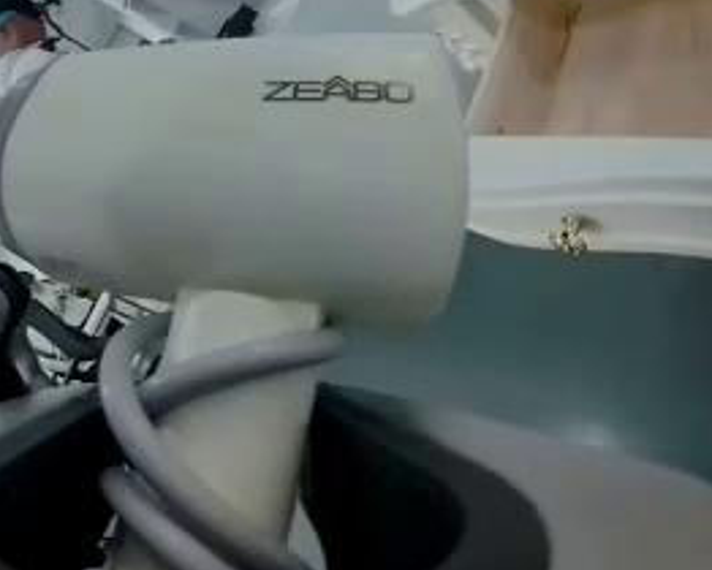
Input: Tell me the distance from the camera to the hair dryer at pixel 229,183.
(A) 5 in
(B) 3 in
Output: B
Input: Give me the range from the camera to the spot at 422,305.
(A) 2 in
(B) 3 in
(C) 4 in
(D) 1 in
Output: C
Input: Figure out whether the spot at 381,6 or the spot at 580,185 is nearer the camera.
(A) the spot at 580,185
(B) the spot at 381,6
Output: A
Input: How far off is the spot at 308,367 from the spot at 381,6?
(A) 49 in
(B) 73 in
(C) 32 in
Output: A
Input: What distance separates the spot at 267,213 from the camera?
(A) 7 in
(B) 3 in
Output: B
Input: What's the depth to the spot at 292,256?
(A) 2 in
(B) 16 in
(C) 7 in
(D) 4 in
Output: D
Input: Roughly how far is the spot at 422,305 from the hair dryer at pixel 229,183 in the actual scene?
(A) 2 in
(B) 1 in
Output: A
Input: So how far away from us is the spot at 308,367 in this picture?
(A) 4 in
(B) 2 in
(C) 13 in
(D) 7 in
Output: A
